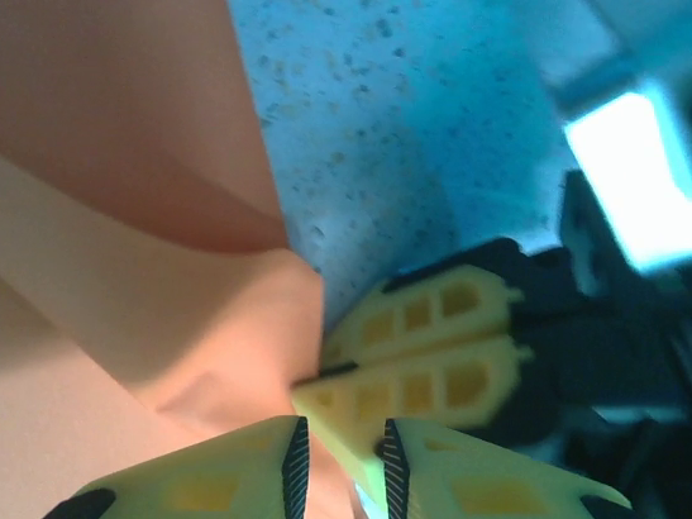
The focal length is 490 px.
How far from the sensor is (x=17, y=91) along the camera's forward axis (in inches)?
3.09

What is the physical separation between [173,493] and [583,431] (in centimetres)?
7.3

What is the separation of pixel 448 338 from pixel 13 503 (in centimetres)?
10.1

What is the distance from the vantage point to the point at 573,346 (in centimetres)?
9.8

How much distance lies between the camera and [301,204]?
12.1 centimetres

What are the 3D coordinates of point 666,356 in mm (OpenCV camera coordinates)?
(60, 18, 92)

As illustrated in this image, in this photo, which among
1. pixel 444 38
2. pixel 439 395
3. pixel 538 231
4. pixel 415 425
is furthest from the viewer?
pixel 538 231

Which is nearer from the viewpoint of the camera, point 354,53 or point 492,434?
point 492,434

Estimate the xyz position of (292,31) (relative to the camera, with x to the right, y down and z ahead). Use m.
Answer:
(-0.011, -0.049, 0.104)

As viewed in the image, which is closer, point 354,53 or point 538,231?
point 354,53

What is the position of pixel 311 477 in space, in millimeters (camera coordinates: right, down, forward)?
(-11, 69, 155)

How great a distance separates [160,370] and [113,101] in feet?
0.189

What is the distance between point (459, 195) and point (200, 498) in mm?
118

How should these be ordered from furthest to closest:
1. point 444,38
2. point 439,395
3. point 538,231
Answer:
point 538,231
point 444,38
point 439,395

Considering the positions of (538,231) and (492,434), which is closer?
(492,434)

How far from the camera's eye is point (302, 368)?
0.436ft

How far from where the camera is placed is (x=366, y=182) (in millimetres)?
131

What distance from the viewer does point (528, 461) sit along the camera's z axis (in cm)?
7.0

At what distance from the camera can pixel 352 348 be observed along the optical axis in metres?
0.132

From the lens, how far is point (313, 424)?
0.423ft

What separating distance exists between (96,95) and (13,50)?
13 mm

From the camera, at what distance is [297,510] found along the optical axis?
0.082 m

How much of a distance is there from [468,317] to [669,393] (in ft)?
0.140
